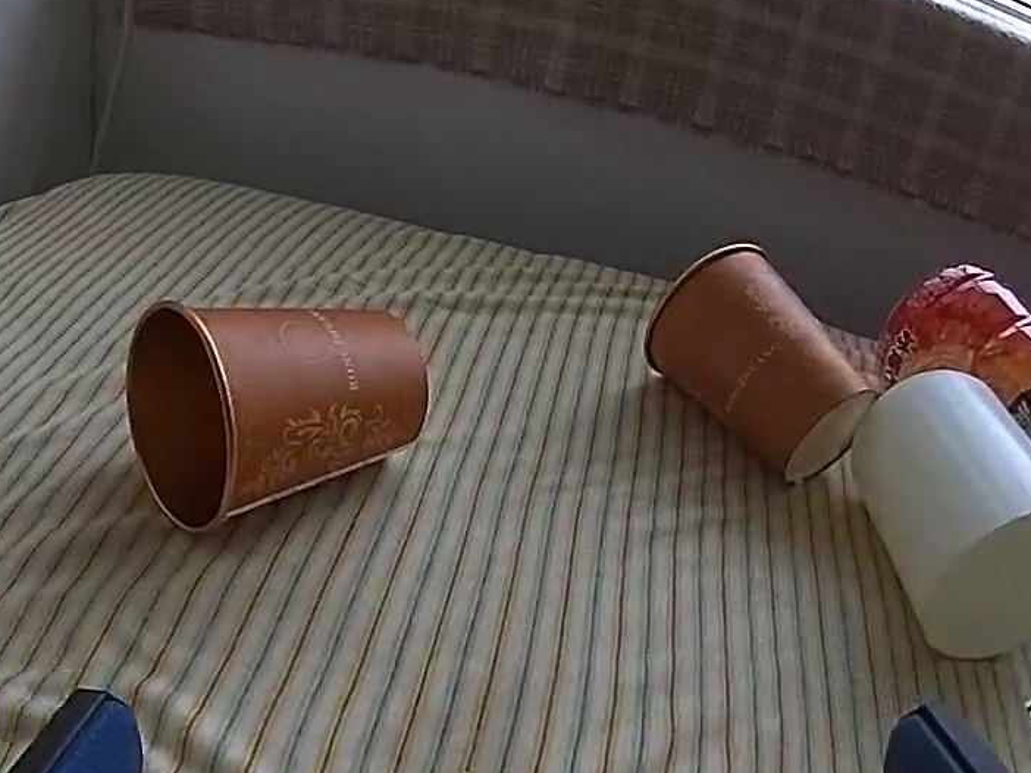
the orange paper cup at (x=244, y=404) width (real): 57 millimeters.
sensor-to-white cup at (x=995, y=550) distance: 264 millimeters.
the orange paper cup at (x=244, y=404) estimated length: 99 millimeters.
